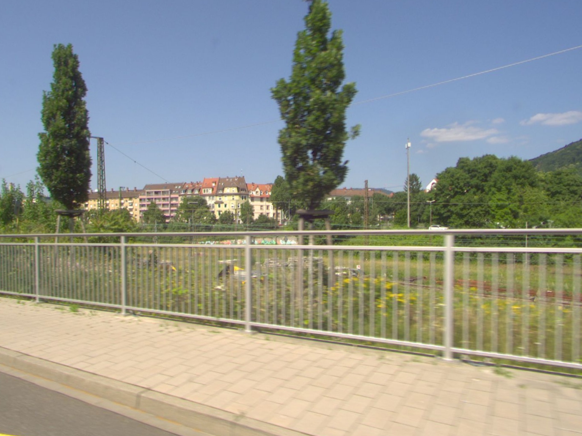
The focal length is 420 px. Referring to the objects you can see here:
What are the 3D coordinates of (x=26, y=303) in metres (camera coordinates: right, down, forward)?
(-5.10, 1.60, 7.56)

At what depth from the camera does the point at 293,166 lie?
23.4 feet

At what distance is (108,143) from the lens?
127ft

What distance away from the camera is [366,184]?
81755 millimetres

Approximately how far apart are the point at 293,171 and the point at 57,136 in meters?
6.78

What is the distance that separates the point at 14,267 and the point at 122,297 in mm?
2776

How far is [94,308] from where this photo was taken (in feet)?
23.6

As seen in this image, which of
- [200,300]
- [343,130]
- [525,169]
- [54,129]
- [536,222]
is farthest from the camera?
[525,169]

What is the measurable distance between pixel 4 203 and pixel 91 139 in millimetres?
21052

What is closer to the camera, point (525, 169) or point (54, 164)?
point (54, 164)

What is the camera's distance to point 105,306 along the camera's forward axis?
7.13 m

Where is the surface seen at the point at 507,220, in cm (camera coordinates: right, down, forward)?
(3882, 58, 7900)

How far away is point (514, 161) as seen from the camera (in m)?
81.4

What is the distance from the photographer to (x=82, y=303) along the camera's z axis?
7.53m

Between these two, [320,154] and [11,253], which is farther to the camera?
[11,253]

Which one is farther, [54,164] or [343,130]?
[54,164]

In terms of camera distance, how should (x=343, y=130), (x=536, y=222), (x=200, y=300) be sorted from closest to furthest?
(x=200, y=300)
(x=343, y=130)
(x=536, y=222)

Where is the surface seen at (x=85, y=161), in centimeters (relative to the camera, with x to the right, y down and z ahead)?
(-542, -143, 1054)

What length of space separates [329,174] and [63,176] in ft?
23.3

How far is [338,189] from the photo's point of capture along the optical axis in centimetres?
752

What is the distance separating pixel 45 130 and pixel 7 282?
4.07 meters

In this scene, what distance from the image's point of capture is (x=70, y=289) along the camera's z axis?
26.3 feet

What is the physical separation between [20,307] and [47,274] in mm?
1363
